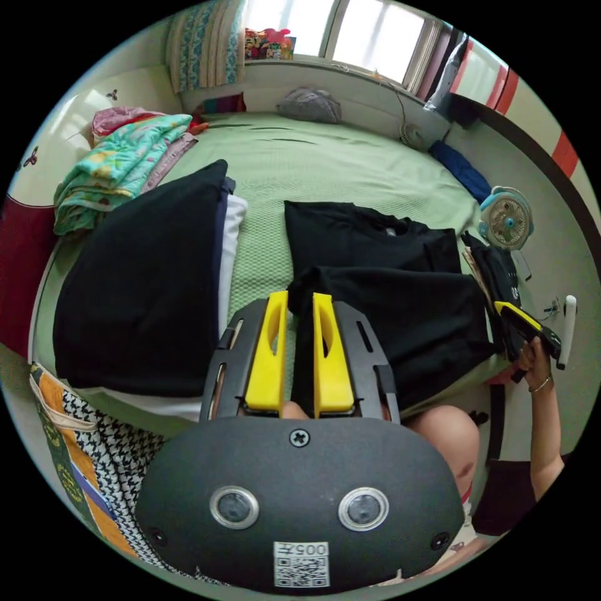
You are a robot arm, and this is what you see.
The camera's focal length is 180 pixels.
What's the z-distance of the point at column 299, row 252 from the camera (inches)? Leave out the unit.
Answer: 12.6
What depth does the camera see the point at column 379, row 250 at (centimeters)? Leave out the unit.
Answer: 36.9
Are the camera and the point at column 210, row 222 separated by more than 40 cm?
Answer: no
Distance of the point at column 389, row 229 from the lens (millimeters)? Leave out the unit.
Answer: 410
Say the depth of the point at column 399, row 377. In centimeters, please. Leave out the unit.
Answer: 28.2
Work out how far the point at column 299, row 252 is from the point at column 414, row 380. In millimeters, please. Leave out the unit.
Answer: 333
